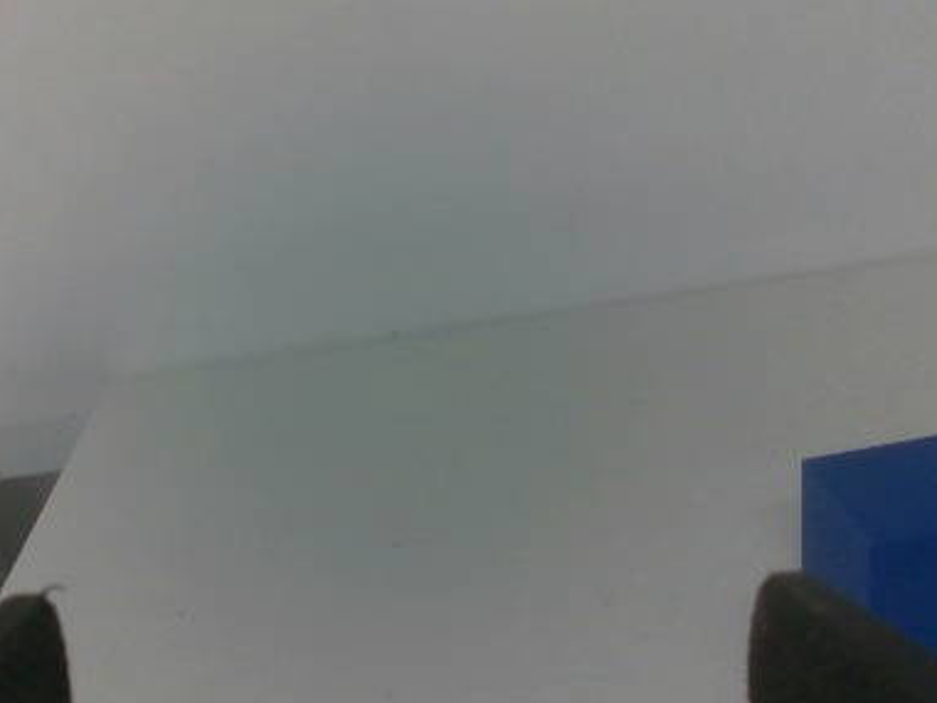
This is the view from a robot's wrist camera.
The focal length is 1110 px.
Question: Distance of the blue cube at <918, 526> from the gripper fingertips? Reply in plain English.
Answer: The blue cube at <918, 526> is 26.7 cm away.

